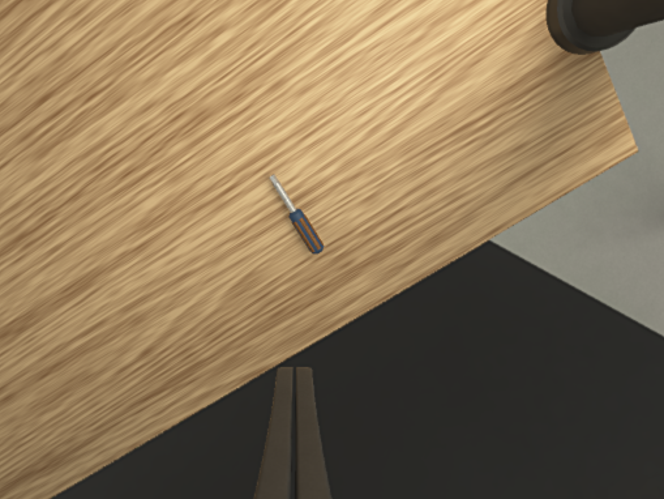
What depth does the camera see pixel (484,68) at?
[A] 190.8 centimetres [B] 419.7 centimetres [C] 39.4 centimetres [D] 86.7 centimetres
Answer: C
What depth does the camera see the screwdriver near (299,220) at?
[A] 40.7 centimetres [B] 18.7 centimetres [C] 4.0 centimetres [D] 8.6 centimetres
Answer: A
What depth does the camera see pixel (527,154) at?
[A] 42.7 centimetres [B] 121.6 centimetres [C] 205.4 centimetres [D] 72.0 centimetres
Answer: A
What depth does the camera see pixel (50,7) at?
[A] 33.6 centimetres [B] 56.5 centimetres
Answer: A
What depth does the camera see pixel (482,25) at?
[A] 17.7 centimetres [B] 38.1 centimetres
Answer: B
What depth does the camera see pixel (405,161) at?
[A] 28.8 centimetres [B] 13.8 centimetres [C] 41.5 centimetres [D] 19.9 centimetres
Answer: C
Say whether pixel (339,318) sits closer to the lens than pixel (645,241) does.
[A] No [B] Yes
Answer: B
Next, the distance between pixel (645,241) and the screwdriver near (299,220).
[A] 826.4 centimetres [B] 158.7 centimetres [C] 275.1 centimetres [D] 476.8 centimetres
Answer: B
